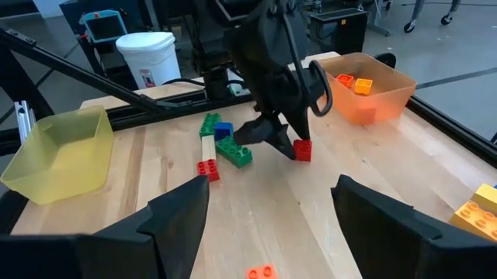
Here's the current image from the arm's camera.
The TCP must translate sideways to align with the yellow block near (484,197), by 27 cm to the right.
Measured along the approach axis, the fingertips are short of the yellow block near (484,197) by 16 cm.
